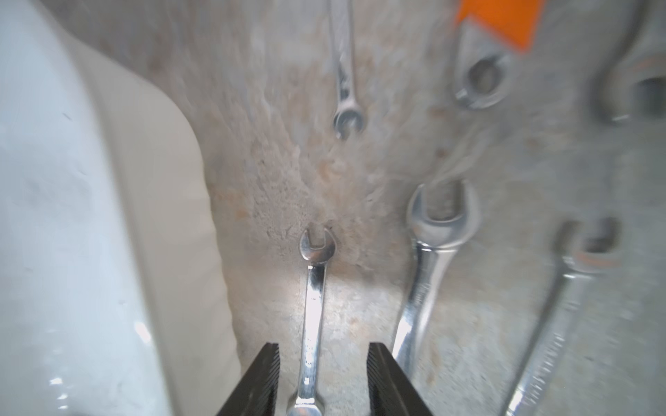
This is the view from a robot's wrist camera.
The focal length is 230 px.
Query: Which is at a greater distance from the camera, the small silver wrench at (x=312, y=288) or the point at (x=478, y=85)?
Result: small silver wrench at (x=312, y=288)
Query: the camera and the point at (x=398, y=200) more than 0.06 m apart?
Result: Yes.
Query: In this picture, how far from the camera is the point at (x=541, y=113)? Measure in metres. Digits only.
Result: 0.104
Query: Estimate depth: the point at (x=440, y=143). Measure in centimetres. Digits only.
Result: 11.1
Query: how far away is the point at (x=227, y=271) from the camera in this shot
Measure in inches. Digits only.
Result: 5.3
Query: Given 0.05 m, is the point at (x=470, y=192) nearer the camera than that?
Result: No.
